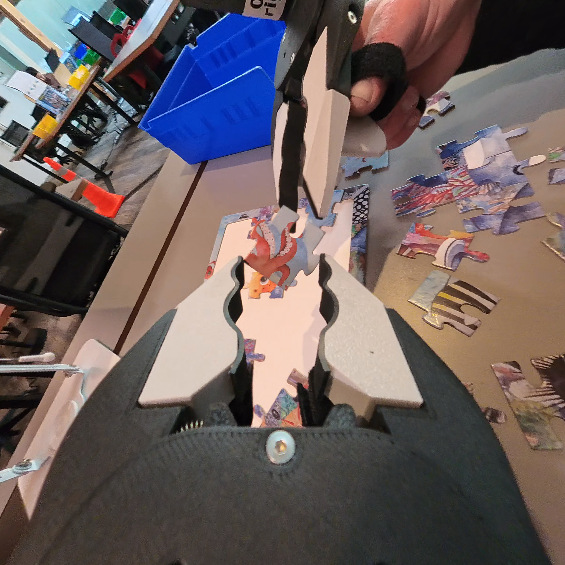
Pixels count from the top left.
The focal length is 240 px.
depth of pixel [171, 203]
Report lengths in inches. Approximately 18.5 in
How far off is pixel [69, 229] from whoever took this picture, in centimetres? Approximately 110.9 cm
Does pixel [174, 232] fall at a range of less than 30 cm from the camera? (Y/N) N
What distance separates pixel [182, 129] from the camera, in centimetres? Approximately 39.0 cm
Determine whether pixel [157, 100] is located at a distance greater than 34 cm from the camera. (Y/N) Y
